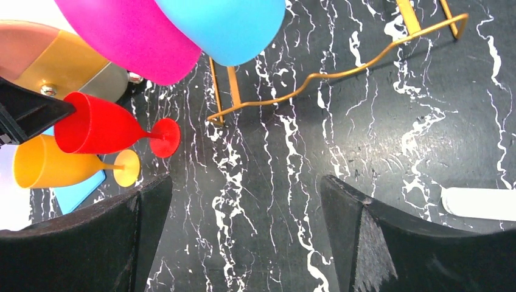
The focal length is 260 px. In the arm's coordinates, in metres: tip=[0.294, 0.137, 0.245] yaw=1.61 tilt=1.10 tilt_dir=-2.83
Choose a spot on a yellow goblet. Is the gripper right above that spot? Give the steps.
Yellow goblet: pixel (47, 167)
Going straight down, the gripper lands at: (329, 186)
Offset right in the picture ~ -0.354 m
Offset up in the picture ~ 0.028 m
Picture right, in the arm's axes = (cos(yaw), sin(yaw)) = (cos(1.61), sin(1.61)) = (-0.039, 0.999)
Picture up, in the arm's axes = (-sin(yaw), cos(yaw)) = (-0.999, -0.039)
Move = offset right * picture right + offset up * picture up = -0.354 * (-0.039, 0.999) + 0.028 * (-0.999, -0.039) = (-0.014, -0.355) m
Target = tip + move = (0.294, 0.137) + (-0.014, -0.355) = (0.280, -0.218) m
Length of the move = sqrt((-0.014)**2 + (-0.355)**2) = 0.355 m
Lined up (within 0.02 m)? 0.355 >= 0.02, so no
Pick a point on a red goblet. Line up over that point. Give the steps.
Red goblet: pixel (101, 129)
Going straight down, the gripper lands at: (329, 186)
Offset right in the picture ~ -0.255 m
Offset up in the picture ~ 0.074 m
Picture right, in the arm's axes = (cos(yaw), sin(yaw)) = (cos(1.61), sin(1.61)) = (-0.039, 0.999)
Picture up, in the arm's axes = (-sin(yaw), cos(yaw)) = (-0.999, -0.039)
Move = offset right * picture right + offset up * picture up = -0.255 * (-0.039, 0.999) + 0.074 * (-0.999, -0.039) = (-0.064, -0.258) m
Target = tip + move = (0.294, 0.137) + (-0.064, -0.258) = (0.230, -0.121) m
Length of the move = sqrt((-0.064)**2 + (-0.258)**2) = 0.266 m
Already lined up (within 0.02 m)? 0.266 >= 0.02, so no
